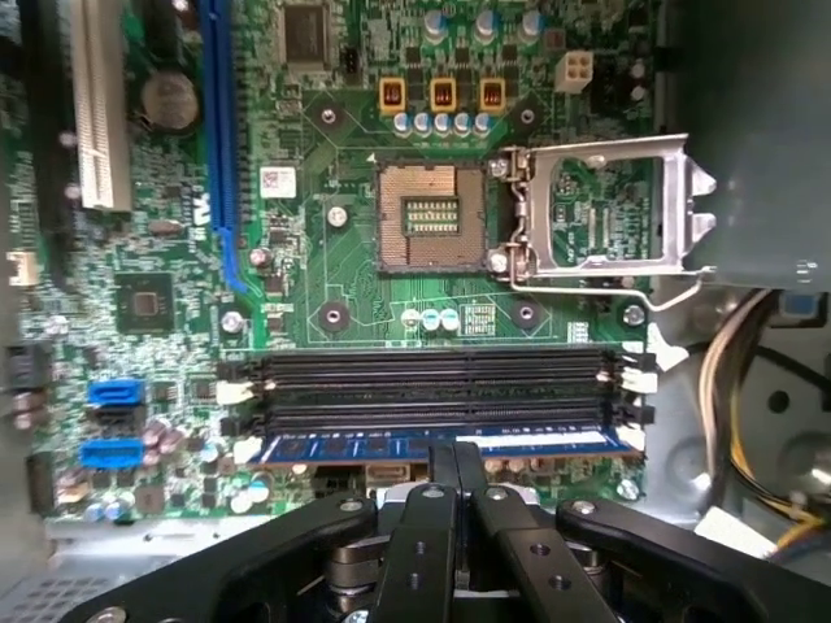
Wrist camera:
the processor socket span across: 0.039 m
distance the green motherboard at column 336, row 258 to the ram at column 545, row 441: 0.103 m
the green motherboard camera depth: 0.198 m
